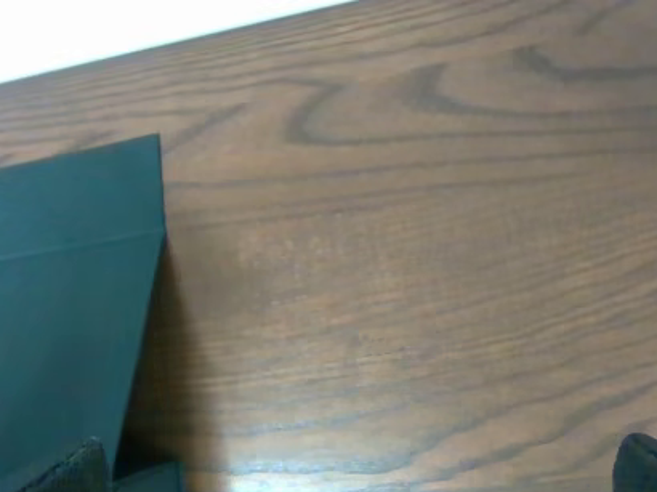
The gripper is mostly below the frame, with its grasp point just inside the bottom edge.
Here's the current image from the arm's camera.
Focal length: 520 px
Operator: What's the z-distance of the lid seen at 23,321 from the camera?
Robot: 36.7cm
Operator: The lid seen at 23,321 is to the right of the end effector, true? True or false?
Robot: false
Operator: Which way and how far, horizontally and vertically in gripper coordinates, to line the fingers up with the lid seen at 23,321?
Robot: 23.7cm to the left; 10.4cm down
